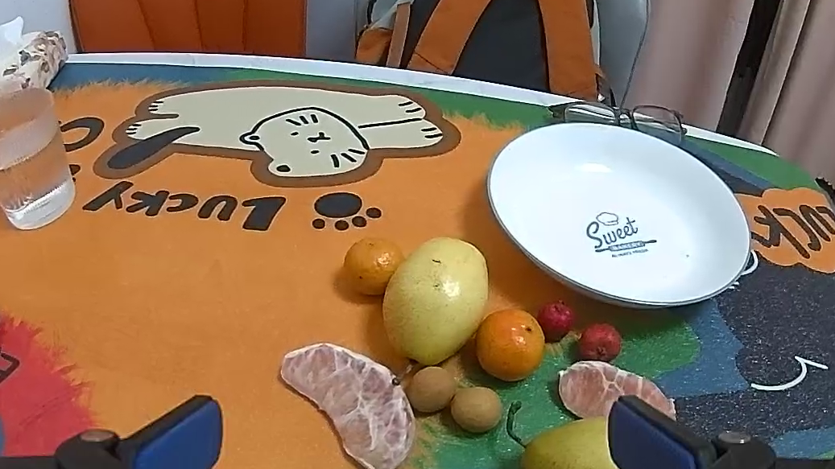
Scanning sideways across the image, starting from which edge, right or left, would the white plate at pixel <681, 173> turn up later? Left
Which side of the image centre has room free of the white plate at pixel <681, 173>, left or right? Left
